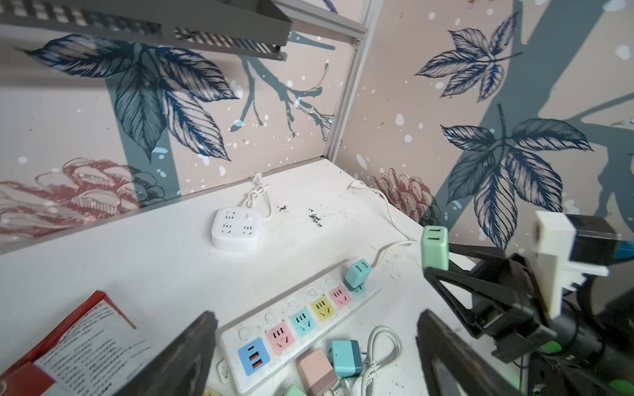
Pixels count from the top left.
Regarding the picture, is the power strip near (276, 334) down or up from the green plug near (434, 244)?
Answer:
down
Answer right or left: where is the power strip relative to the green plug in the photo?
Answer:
left
